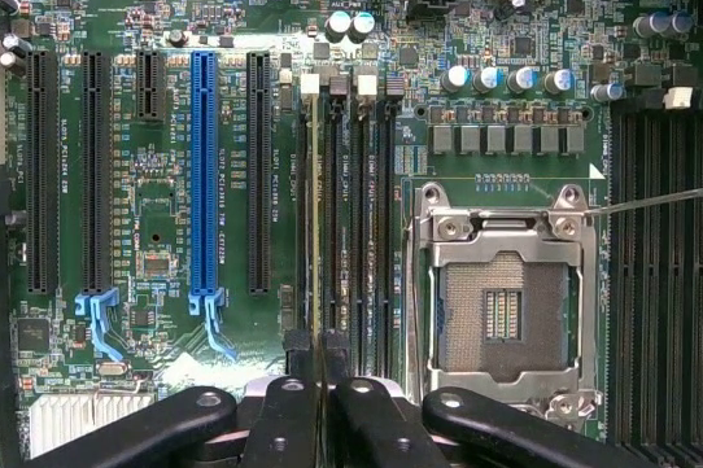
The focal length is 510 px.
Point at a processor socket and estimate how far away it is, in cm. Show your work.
Location: (502, 294)
Edges: (408, 307), (596, 304)
Size in the image = √((596 − 408)² + (307 − 304)²) = 188 px
Real size ≈ 7.5 cm
Depth = focal length × real size ÷ size in the image = 510 × 7.5 ÷ 188 = 20.3 cm
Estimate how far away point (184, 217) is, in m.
0.197
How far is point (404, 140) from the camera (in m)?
0.199
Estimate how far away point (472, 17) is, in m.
0.200
